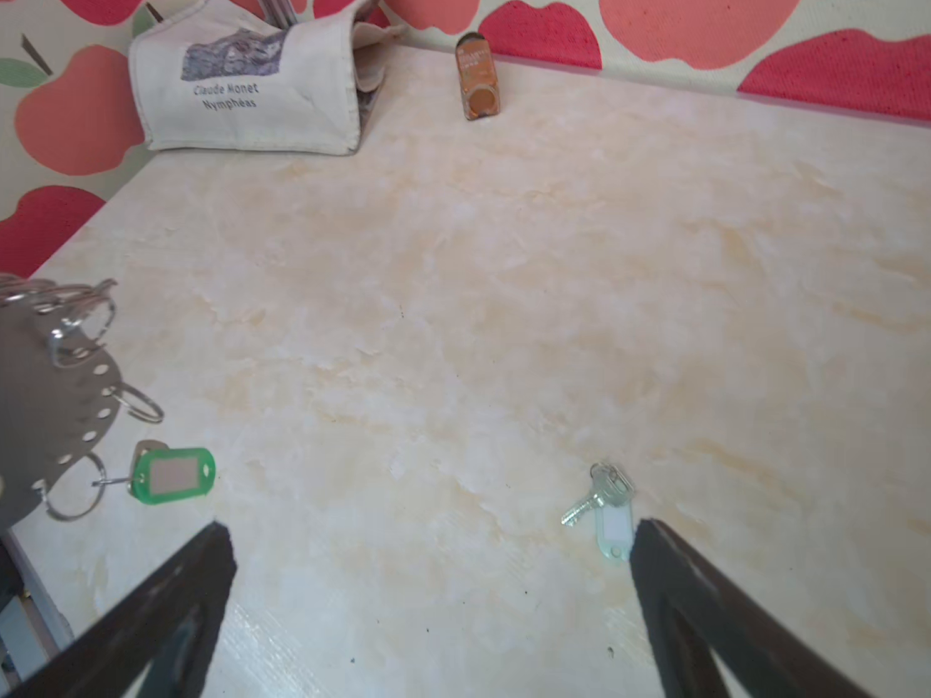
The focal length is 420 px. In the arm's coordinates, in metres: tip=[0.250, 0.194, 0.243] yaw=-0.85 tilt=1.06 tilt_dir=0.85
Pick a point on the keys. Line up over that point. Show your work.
Keys: pixel (596, 498)
Spot straight below the gripper: (505, 580)
Offset right in the image ~ 0.068 m
Offset up in the image ~ 0.044 m
Image right, in the arm's axes = (cos(yaw), sin(yaw)) = (cos(-0.85), sin(-0.85)) = (0.660, -0.751)
Image up, in the arm's axes = (-sin(yaw), cos(yaw)) = (0.751, 0.660)
Move = offset right * image right + offset up * image up = 0.068 * (0.660, -0.751) + 0.044 * (0.751, 0.660) = (0.078, -0.022) m
Target = tip + move = (0.250, 0.194) + (0.078, -0.022) = (0.328, 0.172) m
Distance to move = sqrt(0.078**2 + (-0.022)**2) = 0.081 m
Lined up to begin with (within 0.02 m)? 0.081 >= 0.02, so no
